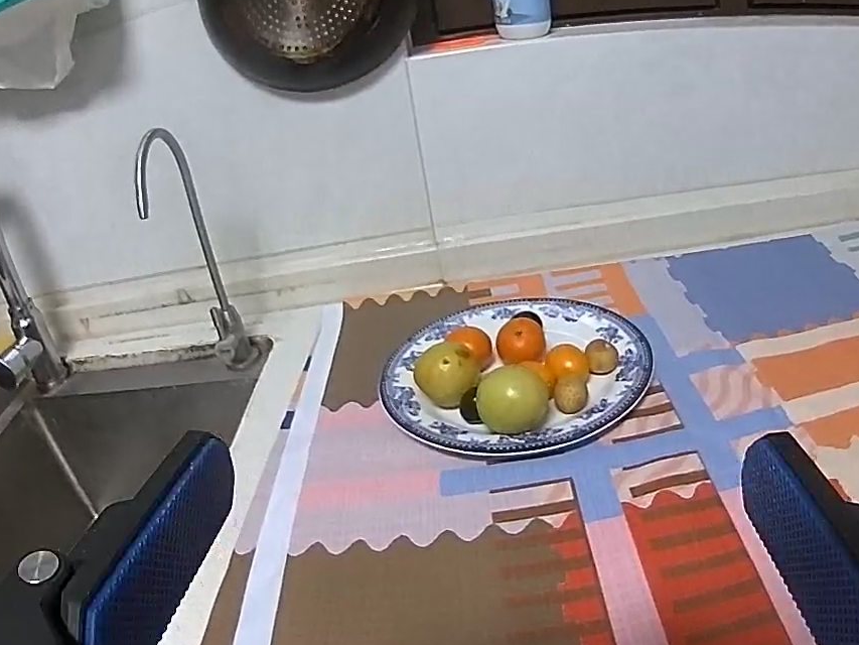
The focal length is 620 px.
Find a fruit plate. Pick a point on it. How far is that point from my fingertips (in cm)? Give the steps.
Where the fingertips would meet: pixel (485, 421), depth: about 13.1 cm
Fruit plate: pixel (570, 319), depth: about 55.1 cm
Forward = object depth - fingertip depth = 55.1 - 13.1 = 42.0 cm
Right of the fingertips: about 7.5 cm
Down from the fingertips: about 1.9 cm
Distance = sqrt(forward^2 + right^2 + down^2) = sqrt(42.0^2 + 7.5^2 + 1.9^2) = 42.7 cm
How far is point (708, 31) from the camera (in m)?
0.600
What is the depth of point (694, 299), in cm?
56.6
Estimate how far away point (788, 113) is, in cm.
64.1
